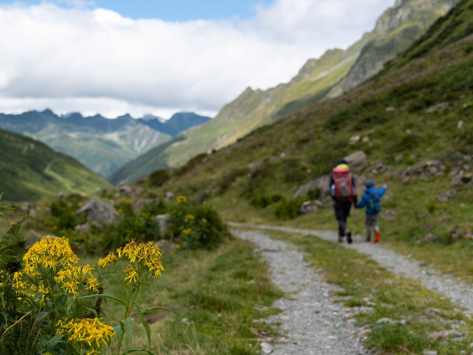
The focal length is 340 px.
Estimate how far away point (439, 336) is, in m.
4.621
